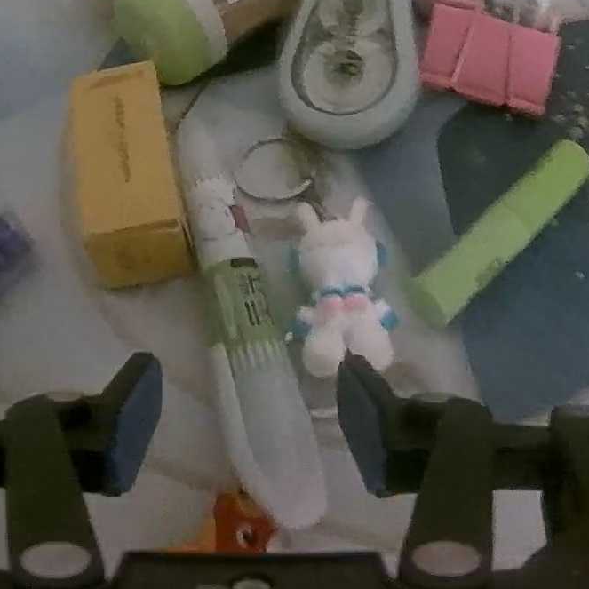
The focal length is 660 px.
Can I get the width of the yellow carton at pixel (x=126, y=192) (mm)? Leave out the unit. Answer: 31
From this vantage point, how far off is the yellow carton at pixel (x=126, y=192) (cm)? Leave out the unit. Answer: 19
